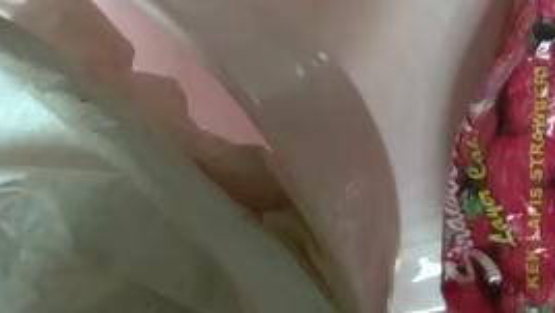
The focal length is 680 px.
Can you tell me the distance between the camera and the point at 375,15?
0.18 metres

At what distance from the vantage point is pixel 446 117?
0.18 metres

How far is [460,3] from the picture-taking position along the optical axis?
170 mm

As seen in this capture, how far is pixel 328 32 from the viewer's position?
18.3 cm

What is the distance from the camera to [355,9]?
7.04 inches

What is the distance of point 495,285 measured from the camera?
0.443ft

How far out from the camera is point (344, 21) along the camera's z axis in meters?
0.18
